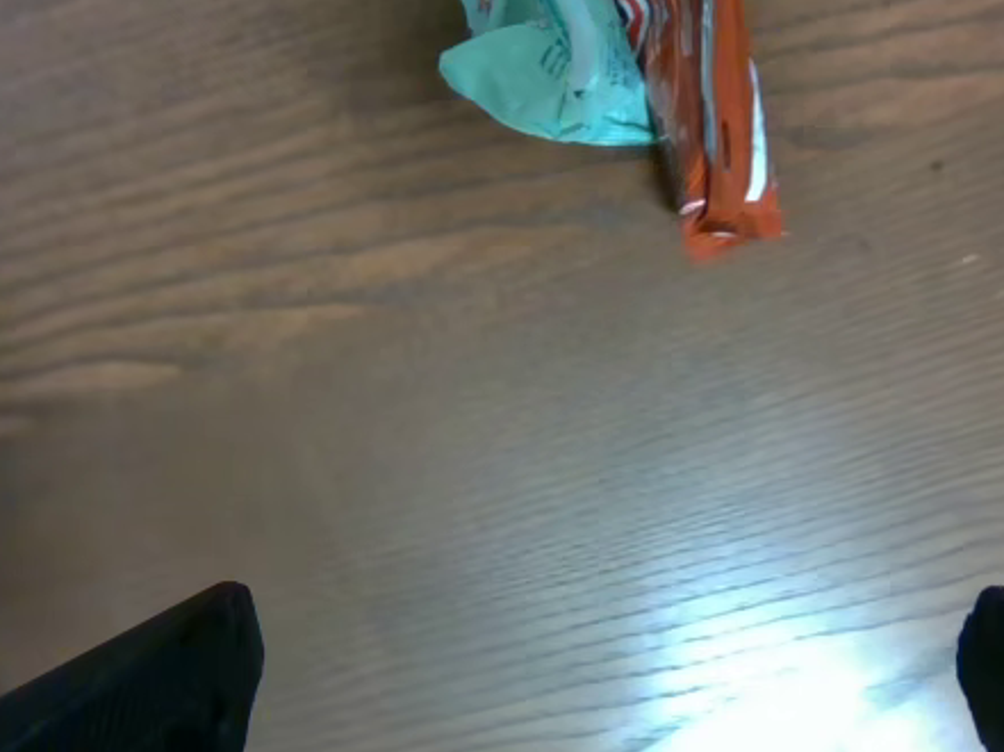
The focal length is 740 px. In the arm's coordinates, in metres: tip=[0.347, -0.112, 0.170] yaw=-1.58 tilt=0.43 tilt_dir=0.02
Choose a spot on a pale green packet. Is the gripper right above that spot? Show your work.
Pale green packet: pixel (545, 67)
Going straight down, the gripper lands at: (605, 445)
Gap right in the picture ≈ -0.020 m
Gap up in the picture ≈ 0.121 m
Picture right, in the arm's axes = (cos(yaw), sin(yaw)) = (cos(-1.58), sin(-1.58)) = (-0.009, -1.000)
Picture up, in the arm's axes = (-sin(yaw), cos(yaw)) = (1.000, -0.009)
Move = gap right × picture right + gap up × picture up = -0.020 × (-0.009, -1.000) + 0.121 × (1.000, -0.009) = (0.121, 0.019) m
Goal = tip + move = (0.347, -0.112) + (0.121, 0.019) = (0.468, -0.093) m
Length of the move = √(0.121² + 0.019²) = 0.122 m
Lined up (within 0.02 m)? 0.122 ≥ 0.02, so no
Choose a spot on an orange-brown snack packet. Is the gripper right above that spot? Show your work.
Orange-brown snack packet: pixel (722, 185)
Going straight down, the gripper lands at: (605, 445)
Gap right in the picture ≈ 0.036 m
Gap up in the picture ≈ 0.087 m
Picture right, in the arm's axes = (cos(yaw), sin(yaw)) = (cos(-1.58), sin(-1.58)) = (-0.009, -1.000)
Picture up, in the arm's axes = (-sin(yaw), cos(yaw)) = (1.000, -0.009)
Move = gap right × picture right + gap up × picture up = 0.036 × (-0.009, -1.000) + 0.087 × (1.000, -0.009) = (0.087, -0.037) m
Goal = tip + move = (0.347, -0.112) + (0.087, -0.037) = (0.434, -0.149) m
Length of the move = √(0.087² + (-0.037)²) = 0.095 m
Lined up (within 0.02 m)? 0.095 ≥ 0.02, so no
